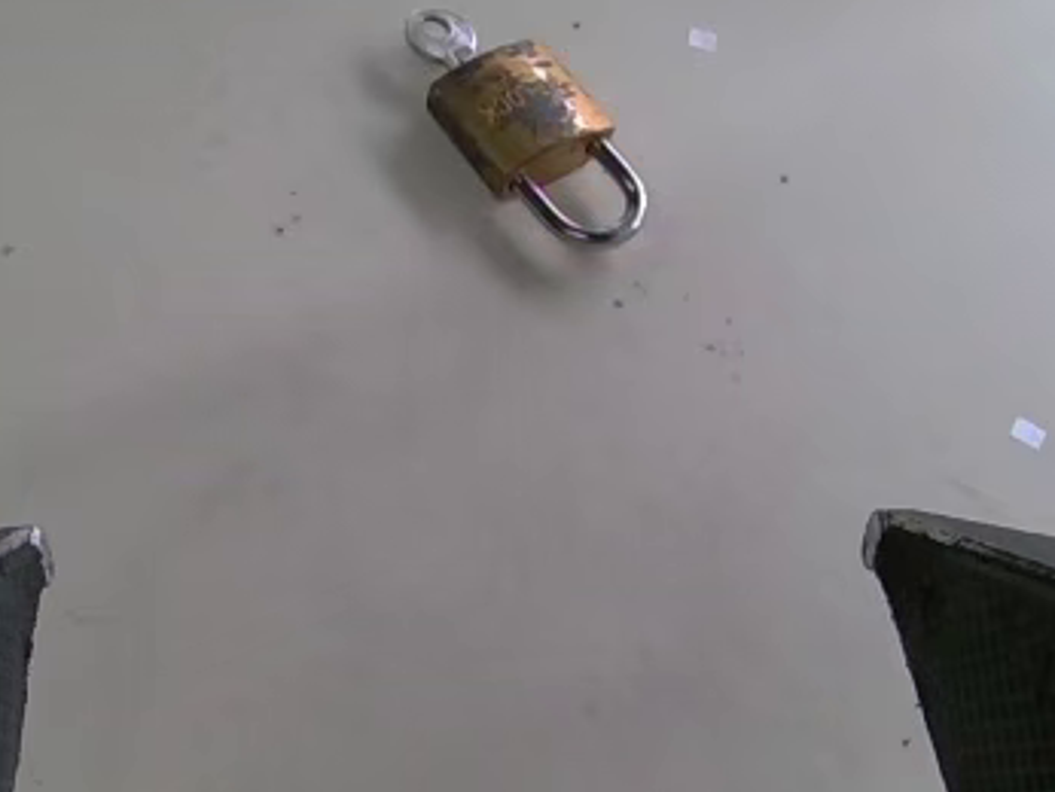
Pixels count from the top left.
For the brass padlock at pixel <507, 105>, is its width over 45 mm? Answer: nope
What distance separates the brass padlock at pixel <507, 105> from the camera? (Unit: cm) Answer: 20.0 cm
